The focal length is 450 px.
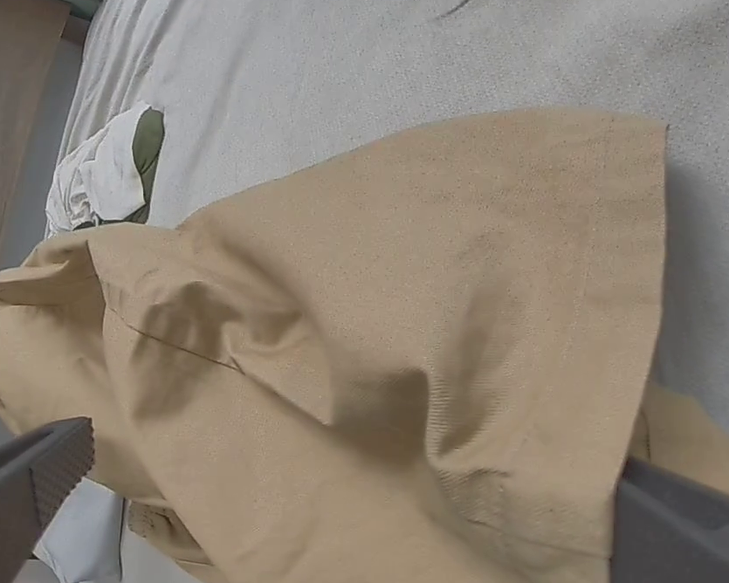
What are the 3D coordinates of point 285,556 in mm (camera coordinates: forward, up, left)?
(127, -79, 21)

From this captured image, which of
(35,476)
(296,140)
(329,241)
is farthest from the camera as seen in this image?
(296,140)

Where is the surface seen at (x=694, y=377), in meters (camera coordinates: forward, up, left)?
(0.131, -0.031, -0.104)

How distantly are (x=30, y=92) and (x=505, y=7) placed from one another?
124.0 centimetres

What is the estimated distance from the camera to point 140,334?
0.515 ft

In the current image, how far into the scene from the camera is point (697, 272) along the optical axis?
0.433 ft

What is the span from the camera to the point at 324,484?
5.22 inches

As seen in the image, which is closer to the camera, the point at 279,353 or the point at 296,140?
the point at 279,353

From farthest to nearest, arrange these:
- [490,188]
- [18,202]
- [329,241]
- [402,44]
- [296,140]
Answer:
[18,202]
[296,140]
[402,44]
[329,241]
[490,188]

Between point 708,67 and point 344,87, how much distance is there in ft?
0.648

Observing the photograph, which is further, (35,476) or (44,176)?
(44,176)

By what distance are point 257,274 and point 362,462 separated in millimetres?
74

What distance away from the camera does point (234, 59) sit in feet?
1.204

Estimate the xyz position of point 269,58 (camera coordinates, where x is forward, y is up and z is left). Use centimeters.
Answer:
(32.5, 18.5, 7.4)

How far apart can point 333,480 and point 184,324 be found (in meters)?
0.076

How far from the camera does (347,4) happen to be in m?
0.265

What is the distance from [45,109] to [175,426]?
4.138 ft

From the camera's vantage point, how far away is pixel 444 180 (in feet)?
0.461

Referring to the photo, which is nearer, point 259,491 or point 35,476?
point 35,476

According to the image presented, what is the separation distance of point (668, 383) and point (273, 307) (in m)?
0.132

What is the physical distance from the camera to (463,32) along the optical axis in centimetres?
20.2

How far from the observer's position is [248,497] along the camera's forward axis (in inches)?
5.47

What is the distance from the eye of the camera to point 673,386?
135mm
